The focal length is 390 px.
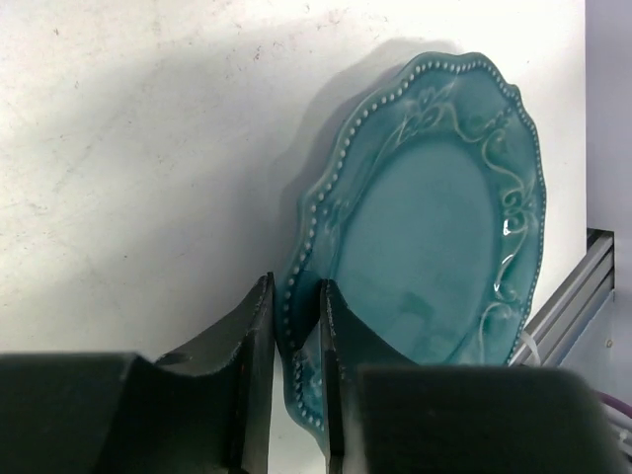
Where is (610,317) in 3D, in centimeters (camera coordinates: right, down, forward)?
(34.0, 8.9, 43.8)

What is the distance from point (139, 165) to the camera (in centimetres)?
11.9

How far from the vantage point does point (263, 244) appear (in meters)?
0.15

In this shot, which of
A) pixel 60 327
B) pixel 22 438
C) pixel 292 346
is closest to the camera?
pixel 22 438

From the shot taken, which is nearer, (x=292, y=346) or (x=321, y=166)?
(x=292, y=346)

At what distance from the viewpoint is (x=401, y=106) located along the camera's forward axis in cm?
16.0

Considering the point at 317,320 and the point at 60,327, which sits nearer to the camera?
the point at 60,327

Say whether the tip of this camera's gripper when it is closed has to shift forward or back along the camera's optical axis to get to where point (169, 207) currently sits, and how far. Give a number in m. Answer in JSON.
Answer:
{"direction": "back", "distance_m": 0.022}

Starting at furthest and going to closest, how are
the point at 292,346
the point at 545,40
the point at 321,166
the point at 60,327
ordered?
the point at 545,40
the point at 321,166
the point at 292,346
the point at 60,327

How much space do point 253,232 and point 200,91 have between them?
52 mm

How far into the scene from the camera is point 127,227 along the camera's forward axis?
0.395 ft

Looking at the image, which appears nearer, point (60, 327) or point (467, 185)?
point (60, 327)

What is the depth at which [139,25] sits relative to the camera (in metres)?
0.11

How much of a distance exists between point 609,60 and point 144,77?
37.8cm

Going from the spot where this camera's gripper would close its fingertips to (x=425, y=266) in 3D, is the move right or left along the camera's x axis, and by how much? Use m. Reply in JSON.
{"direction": "right", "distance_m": 0.064}

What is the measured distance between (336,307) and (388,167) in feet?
0.29

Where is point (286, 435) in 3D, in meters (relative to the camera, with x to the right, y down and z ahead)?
(-0.013, 0.089, 0.175)

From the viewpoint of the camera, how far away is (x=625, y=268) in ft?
1.34

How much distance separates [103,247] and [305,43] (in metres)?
0.10

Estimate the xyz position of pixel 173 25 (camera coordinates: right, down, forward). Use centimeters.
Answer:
(-4.4, -6.6, 11.8)

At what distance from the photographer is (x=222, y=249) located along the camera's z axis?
0.462 ft

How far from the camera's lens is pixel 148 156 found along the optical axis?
121 millimetres

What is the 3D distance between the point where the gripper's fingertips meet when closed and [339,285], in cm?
2.6

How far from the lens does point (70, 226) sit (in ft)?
0.36

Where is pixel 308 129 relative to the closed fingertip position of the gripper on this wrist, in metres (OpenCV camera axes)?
(0.004, -0.061, 0.005)

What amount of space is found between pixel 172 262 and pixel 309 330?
0.05 m

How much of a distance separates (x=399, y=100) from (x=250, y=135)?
63 millimetres
